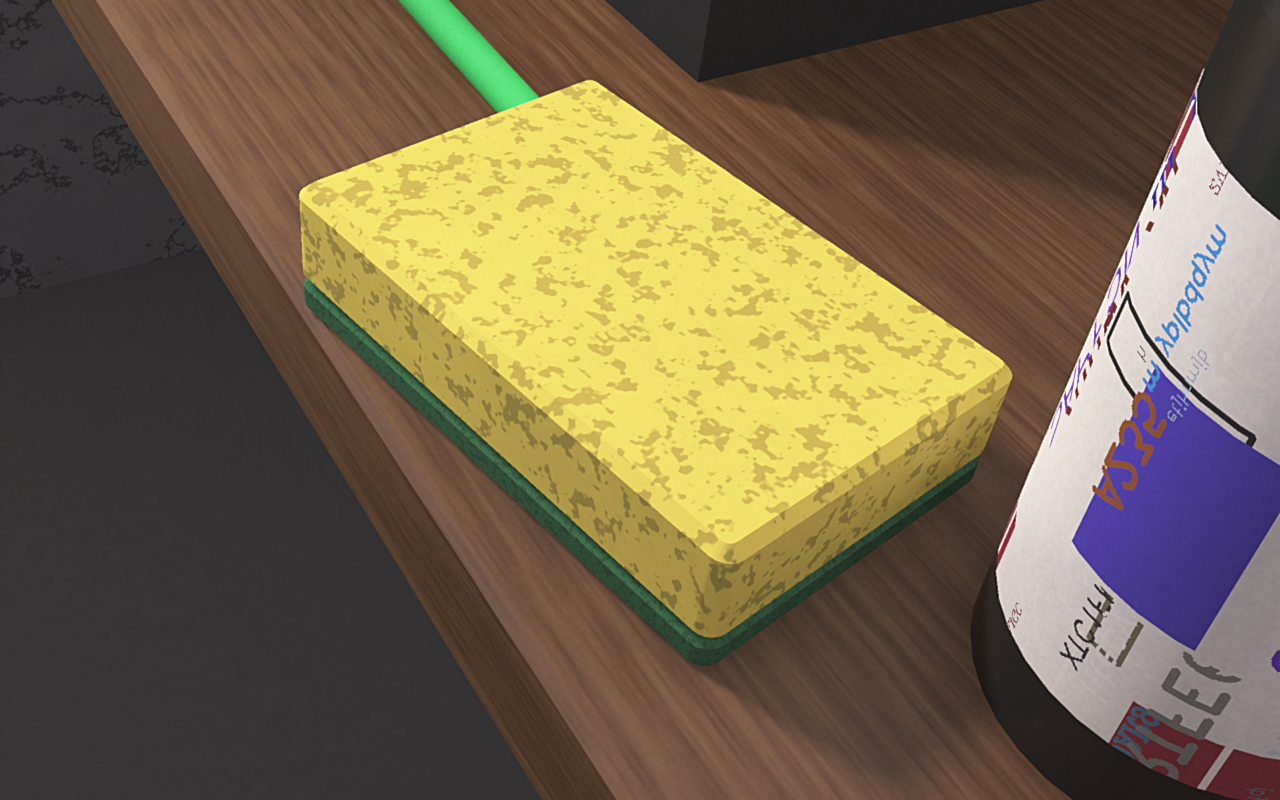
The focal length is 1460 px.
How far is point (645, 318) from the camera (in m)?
0.239
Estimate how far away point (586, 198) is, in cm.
26.1
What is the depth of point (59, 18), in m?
1.310
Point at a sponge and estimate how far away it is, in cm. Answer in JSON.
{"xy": [649, 357], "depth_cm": 23.2}
